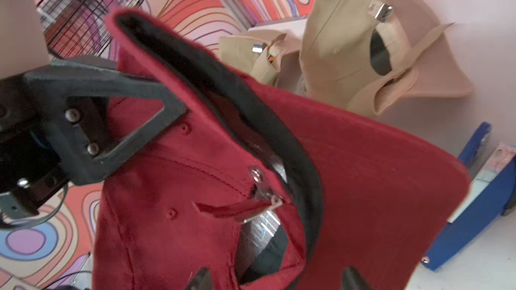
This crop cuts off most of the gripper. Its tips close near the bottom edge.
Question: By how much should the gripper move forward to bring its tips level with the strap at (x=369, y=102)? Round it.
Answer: 0.18 m

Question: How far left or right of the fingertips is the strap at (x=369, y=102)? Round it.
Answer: 0.09 m right

